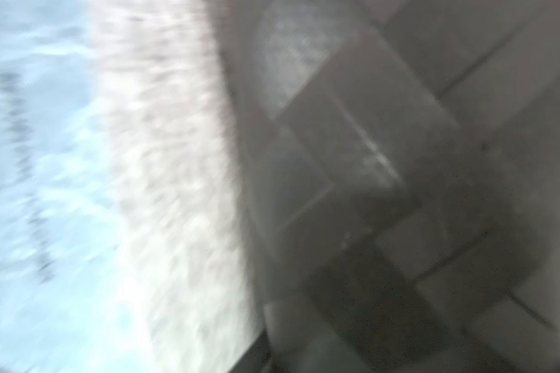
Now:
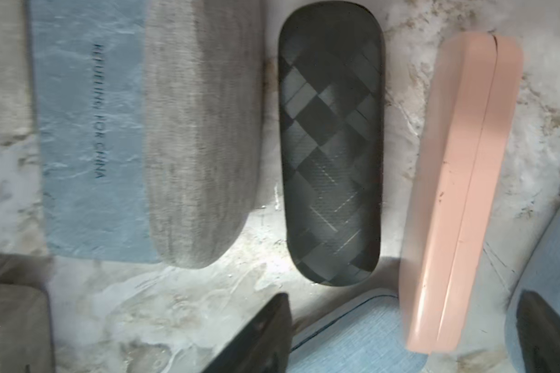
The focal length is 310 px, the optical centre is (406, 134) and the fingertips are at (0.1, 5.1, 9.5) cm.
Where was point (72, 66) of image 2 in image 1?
out of view
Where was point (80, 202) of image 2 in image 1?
[24, 312]
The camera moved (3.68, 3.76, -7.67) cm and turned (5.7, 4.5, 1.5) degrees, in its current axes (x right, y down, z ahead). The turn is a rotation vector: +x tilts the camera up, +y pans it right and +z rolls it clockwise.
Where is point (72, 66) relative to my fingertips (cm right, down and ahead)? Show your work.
Same point in image 1: out of view, so can't triangulate
Depth ≈ 15.6 cm
Right of the camera ≈ -16.9 cm
Down from the camera ≈ -3.2 cm
From the fingertips = (right, down, depth) − fingertips = (-16.9, -3.2, 15.6) − (0.1, 5.1, 9.5) = (-17.0, -8.3, 6.1) cm
Between the fingers? no
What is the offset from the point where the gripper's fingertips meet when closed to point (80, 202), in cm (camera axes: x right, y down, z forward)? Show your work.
Same point in image 1: (24, 312)
Lens distortion: small
Without the rotation = (24, 312) rotated by (-5.7, -4.5, -1.5) degrees = (-71, 393)
Shift in y = 393 − 202 = 191 px
Pixels from centre = 393 − 134 = 259 px
Depth = (focal length × move down − pixels from centre × move ahead) ÷ shift = (310 × 3.76 − 259 × (-7.67)) ÷ 191 = (1165.6 − (-1986.53)) ÷ 191 = 3152.13 ÷ 191 = 16.5 cm
Right of the camera ≈ -17.4 cm
Down from the camera ≈ 3.4 cm
From the fingertips = (right, down, depth) − fingertips = (-17.4, 3.4, 16.5) − (0.1, 5.1, 9.5) = (-17.5, -1.7, 7.0) cm
Between the fingers? no
